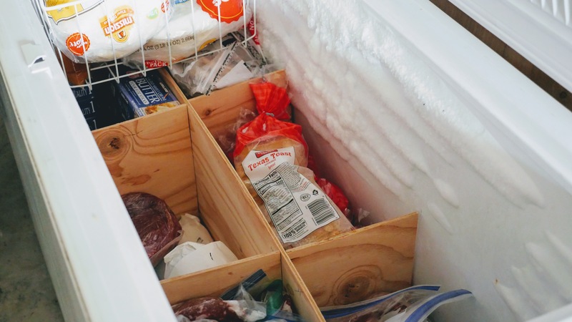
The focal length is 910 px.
Find the depth of the plywood divider panel near (227, 199). (in meters)

About 1.65 m.

For a 0.05 m opening, is the nutrition facts label near (287, 194) narrow enough?

Nope.

Would the frozen food package near (284, 174) make it through a 0.086 m-wide passage?

Nope.

